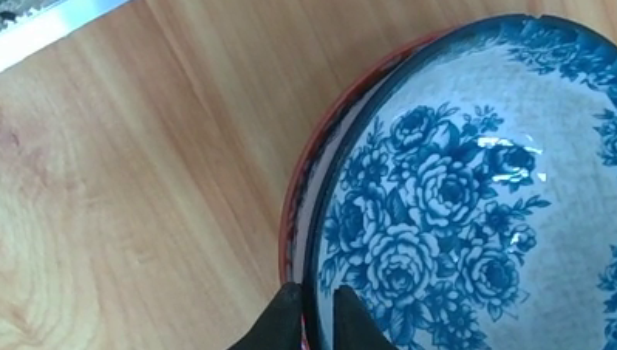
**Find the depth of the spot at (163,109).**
20.9 cm

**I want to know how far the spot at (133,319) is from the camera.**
21.7 cm

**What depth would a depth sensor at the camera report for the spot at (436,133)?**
18.4 cm

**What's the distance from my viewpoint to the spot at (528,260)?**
20.1 cm

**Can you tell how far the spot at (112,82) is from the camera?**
20.5 cm

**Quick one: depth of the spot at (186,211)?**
21.6 cm

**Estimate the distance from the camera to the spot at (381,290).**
18.3 cm

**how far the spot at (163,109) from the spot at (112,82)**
1.7 cm

